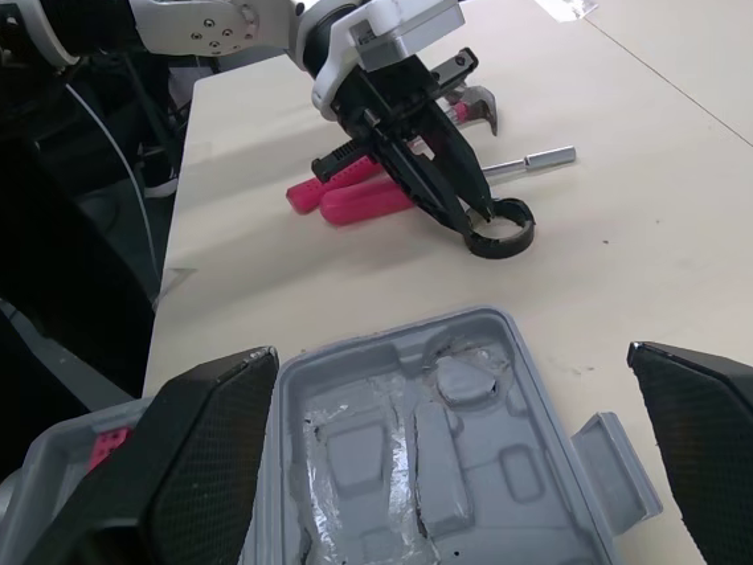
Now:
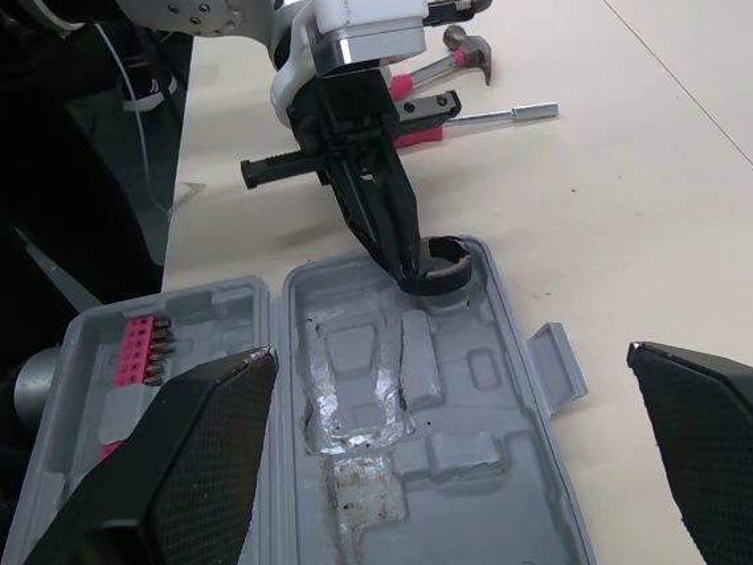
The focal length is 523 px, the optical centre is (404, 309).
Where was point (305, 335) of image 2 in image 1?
[301, 442]
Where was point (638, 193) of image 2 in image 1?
[681, 239]
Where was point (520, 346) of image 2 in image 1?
[564, 441]
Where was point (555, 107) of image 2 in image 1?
[572, 152]
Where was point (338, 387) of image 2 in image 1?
[342, 507]
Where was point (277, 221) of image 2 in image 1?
[270, 304]
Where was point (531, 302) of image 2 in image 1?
[570, 382]
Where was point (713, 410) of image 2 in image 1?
on the gripper
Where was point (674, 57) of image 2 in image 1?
[696, 87]
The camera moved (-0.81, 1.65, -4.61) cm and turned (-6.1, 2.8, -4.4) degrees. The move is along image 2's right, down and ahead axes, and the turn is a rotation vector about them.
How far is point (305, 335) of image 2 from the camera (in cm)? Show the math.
Same point in image 1: (301, 442)
Lens distortion: small
With the camera's turn undone = (301, 442) rotated by (6.1, -2.8, 4.4) degrees = (269, 376)
Shift in y = 376 - 335 = 41 px
Pixels from centre = 376 - 309 = 67 px
Depth = (focal length * move down - pixels from centre * move ahead) / shift = (523 * 1.65 - 67 * (-4.61)) / 41 = (862.95 - (-308.87)) / 41 = 1171.82 / 41 = 28.6 cm
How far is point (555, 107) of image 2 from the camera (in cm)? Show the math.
Same point in image 1: (572, 152)
Lens distortion: small
With the camera's turn undone = (572, 152) rotated by (6.1, -2.8, 4.4) degrees = (564, 105)
Shift in x = 564 - 555 = 9 px, too small to triangulate
Depth ~ 38.4 cm
